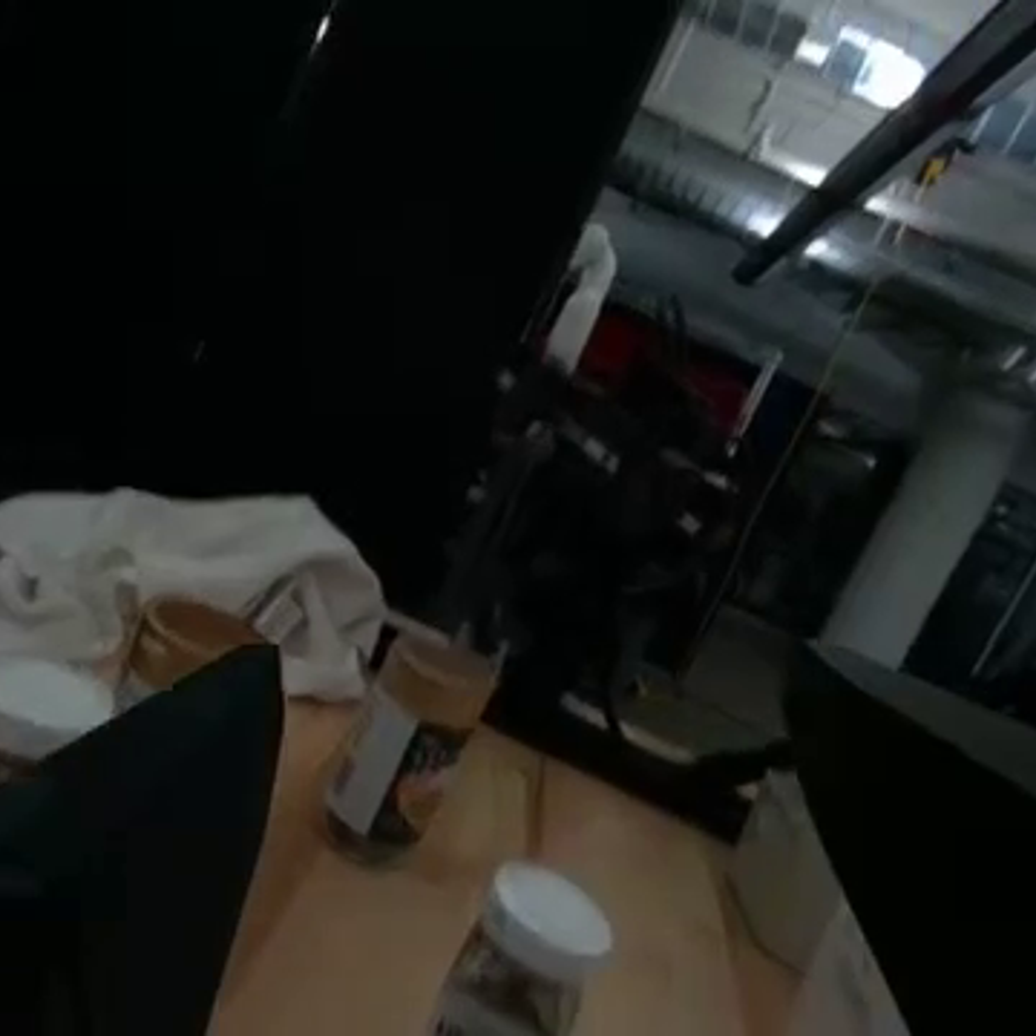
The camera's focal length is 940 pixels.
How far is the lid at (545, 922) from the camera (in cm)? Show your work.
Physical size: about 4.3 cm
Endpoints: (491, 886), (603, 961)
Size in the image = sqrt((603 - 491)^2 + (961 - 886)^2) = 135 px
Distance from the camera = focal length * physical size / size in the image = 940 * 4.3 / 135 = 29.9 cm
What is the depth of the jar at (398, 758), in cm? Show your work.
Physical size: about 12.2 cm
Endpoints: (353, 856), (451, 645)
Size in the image = sqrt((451 - 353)^2 + (856 - 645)^2) = 233 px
Distance from the camera = focal length * physical size / size in the image = 940 * 12.2 / 233 = 49.2 cm
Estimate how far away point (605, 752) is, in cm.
77.2
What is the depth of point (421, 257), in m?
1.449
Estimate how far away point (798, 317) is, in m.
4.068
